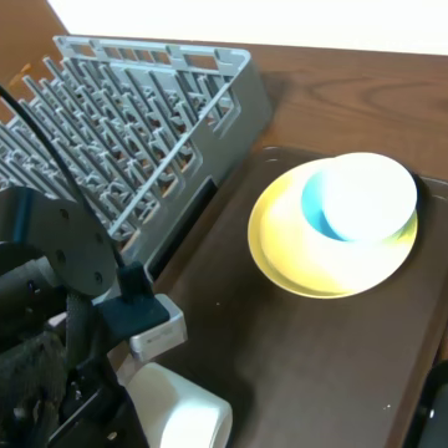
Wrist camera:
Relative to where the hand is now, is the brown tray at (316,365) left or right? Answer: right
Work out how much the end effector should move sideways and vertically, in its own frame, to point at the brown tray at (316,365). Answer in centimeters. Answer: right 5.3 centimetres, down 21.0 centimetres
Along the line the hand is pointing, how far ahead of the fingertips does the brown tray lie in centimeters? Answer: 21.9 centimetres
